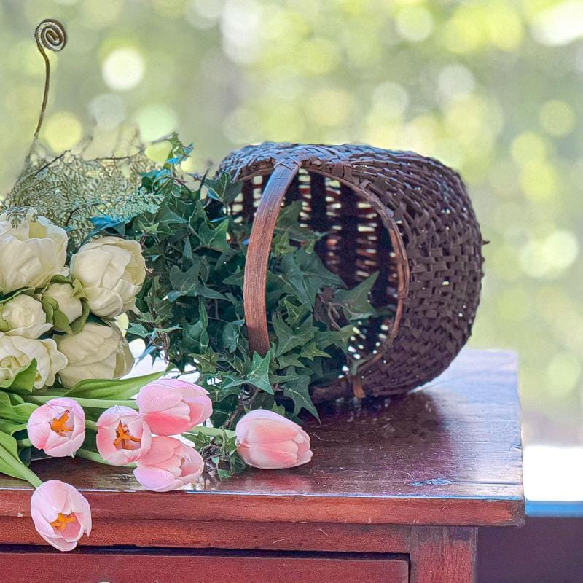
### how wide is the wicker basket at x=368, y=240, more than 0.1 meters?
Yes.

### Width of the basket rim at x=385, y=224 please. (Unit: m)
0.169 meters.

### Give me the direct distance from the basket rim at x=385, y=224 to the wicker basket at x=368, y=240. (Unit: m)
0.133 meters.

